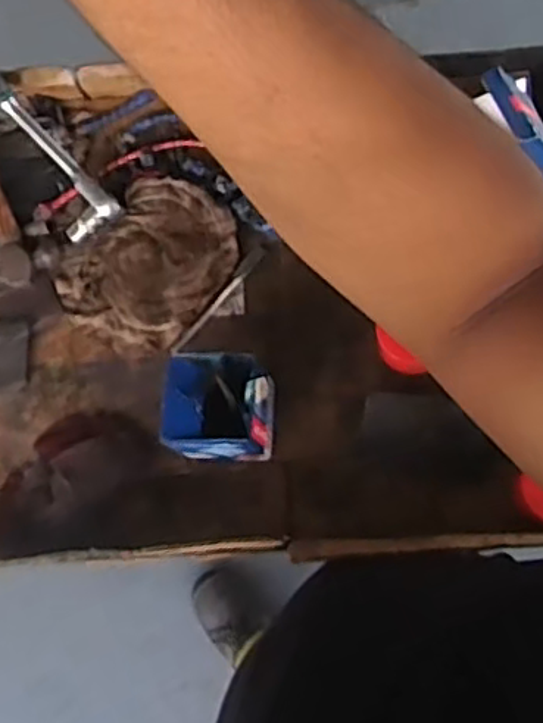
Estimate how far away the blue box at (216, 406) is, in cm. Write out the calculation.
Opposite edges: (160, 406), (274, 406)
Physical size ≈ 9.6 cm
Size in the image = 274 - 160 = 114 px
Focal length ≈ 830 px
Depth = focal length × physical size / size in the image = 830 × 9.6 / 114 = 69.9 cm
